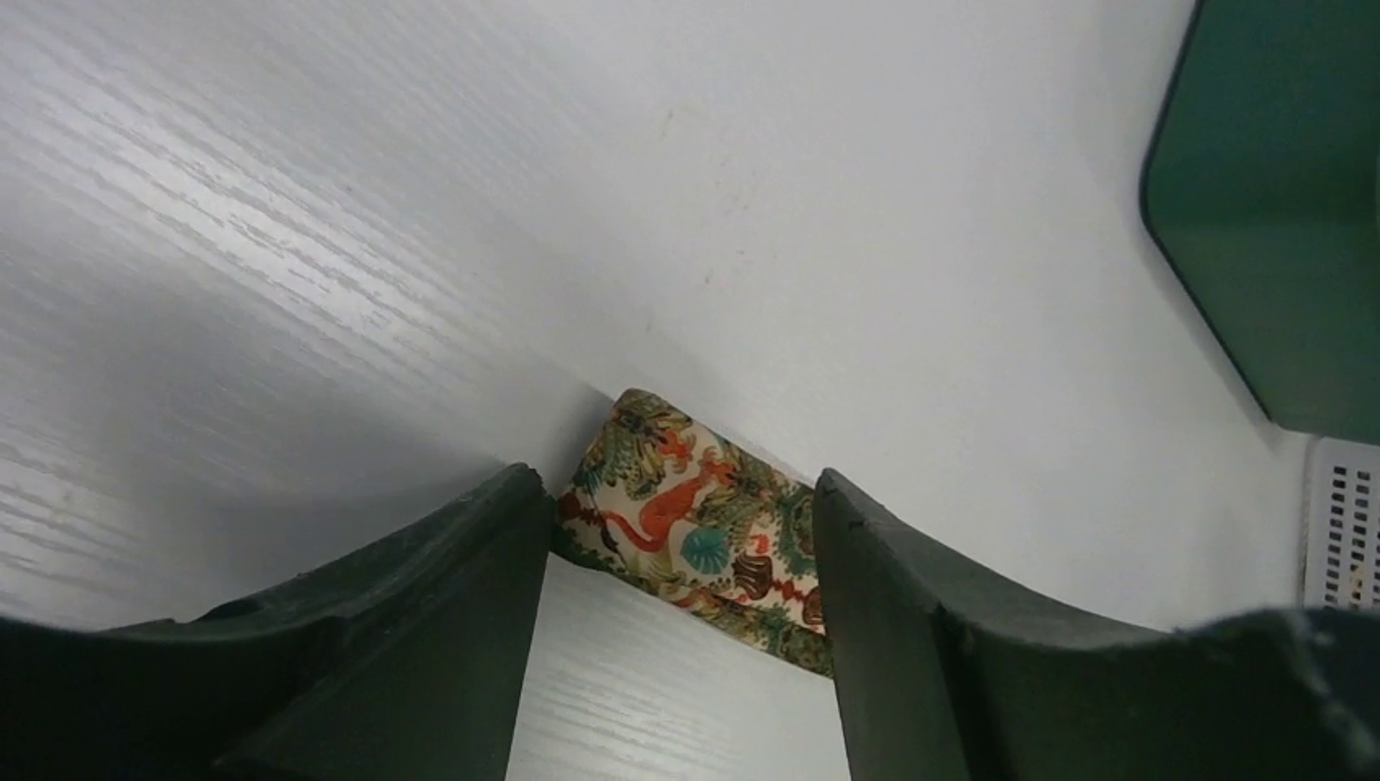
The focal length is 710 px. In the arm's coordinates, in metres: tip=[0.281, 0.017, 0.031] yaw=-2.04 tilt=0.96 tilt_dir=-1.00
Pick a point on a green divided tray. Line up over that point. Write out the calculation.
Green divided tray: pixel (1257, 183)
Where the gripper would land: (669, 474)
Gap right in the image: about 0.269 m
Gap up in the image: about 0.089 m
Image right, in the arm's axes = (cos(yaw), sin(yaw)) = (cos(-2.04), sin(-2.04)) = (-0.452, -0.892)
Image up, in the arm's axes = (-sin(yaw), cos(yaw)) = (0.892, -0.452)
Move = gap right * image right + gap up * image up = 0.269 * (-0.452, -0.892) + 0.089 * (0.892, -0.452) = (-0.042, -0.280) m
New position = tip + move = (0.281, 0.017) + (-0.042, -0.280) = (0.239, -0.263) m
Distance to move = sqrt((-0.042)^2 + (-0.280)^2) = 0.283 m
Lined up before the move (within 0.02 m)? 0.283 >= 0.02, so no
